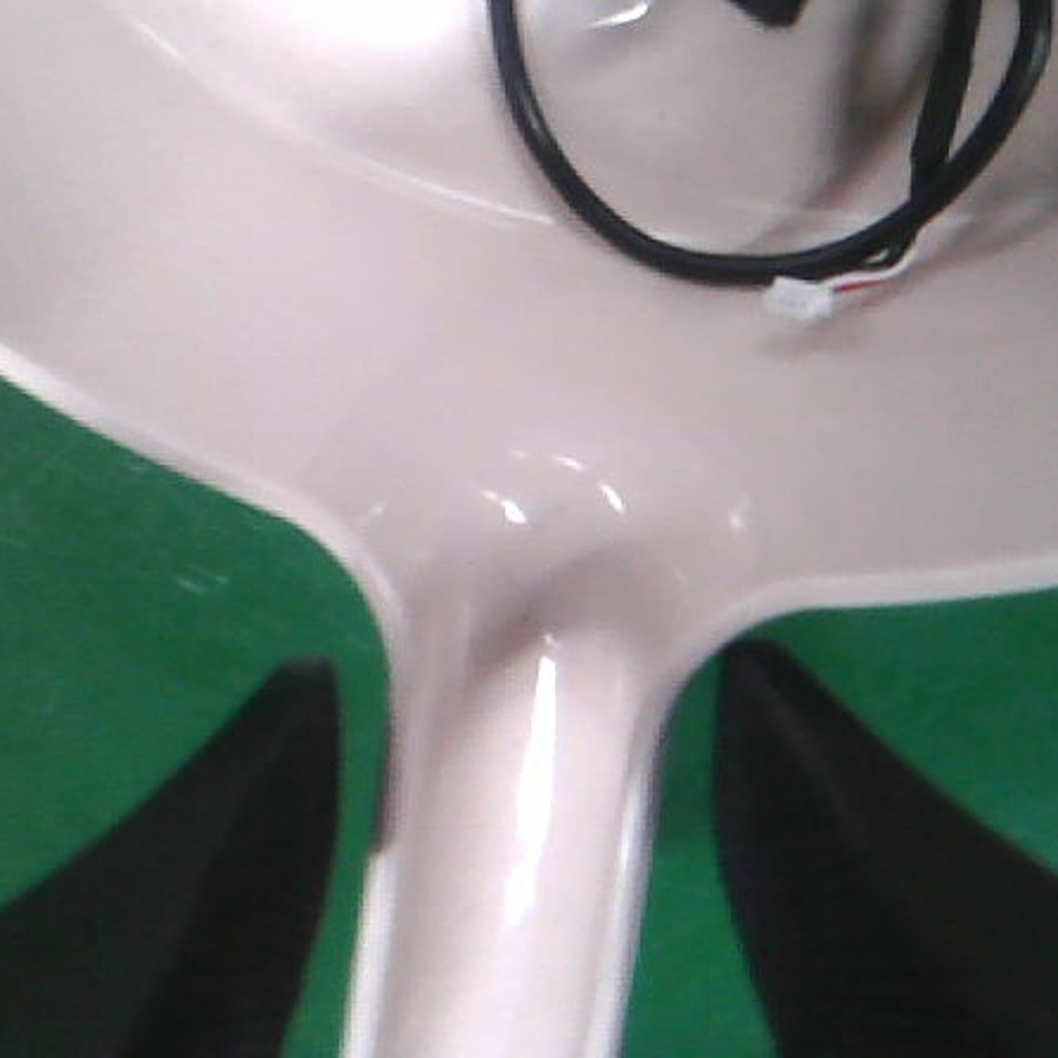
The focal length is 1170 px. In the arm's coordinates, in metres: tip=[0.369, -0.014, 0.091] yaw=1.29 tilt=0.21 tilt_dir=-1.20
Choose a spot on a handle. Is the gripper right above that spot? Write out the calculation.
Handle: pixel (513, 848)
Where the gripper would land: (525, 731)
Gap right in the picture ≈ 0.001 m
Gap up in the picture ≈ -0.009 m
Picture right, in the arm's axes = (cos(yaw), sin(yaw)) = (cos(1.29), sin(1.29)) = (0.277, 0.961)
Picture up, in the arm's axes = (-sin(yaw), cos(yaw)) = (-0.961, 0.277)
Move = gap right · picture right + gap up · picture up = 0.001 · (0.277, 0.961) + (-0.009) · (-0.961, 0.277) = (0.009, -0.002) m
Goal = tip + move = (0.369, -0.014) + (0.009, -0.002) = (0.378, -0.016) m
Distance to move = √(0.009² + (-0.002)²) = 0.009 m
Lined up (within 0.02 m)? 0.009 < 0.02, so yes
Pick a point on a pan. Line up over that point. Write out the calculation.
Pan: pixel (276, 276)
Where the gripper would land: (525, 731)
Gap right in the picture ≈ -0.034 m
Gap up in the picture ≈ 0.035 m
Picture right, in the arm's axes = (cos(yaw), sin(yaw)) = (cos(1.29), sin(1.29)) = (0.277, 0.961)
Picture up, in the arm's axes = (-sin(yaw), cos(yaw)) = (-0.961, 0.277)
Move = gap right · picture right + gap up · picture up = -0.034 · (0.277, 0.961) + 0.035 · (-0.961, 0.277) = (-0.043, -0.023) m
Goal = tip + move = (0.369, -0.014) + (-0.043, -0.023) = (0.326, -0.037) m
Distance to move = √((-0.043)² + (-0.023)²) = 0.049 m
Lined up to begin with (within 0.02 m)? 0.049 ≥ 0.02, so no
